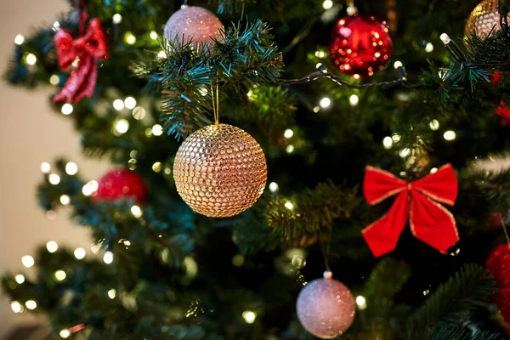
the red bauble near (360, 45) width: 6 cm
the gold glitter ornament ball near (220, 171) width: 8 cm
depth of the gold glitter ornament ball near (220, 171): 60 cm
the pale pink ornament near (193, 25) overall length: 5 cm
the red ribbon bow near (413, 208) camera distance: 74 cm
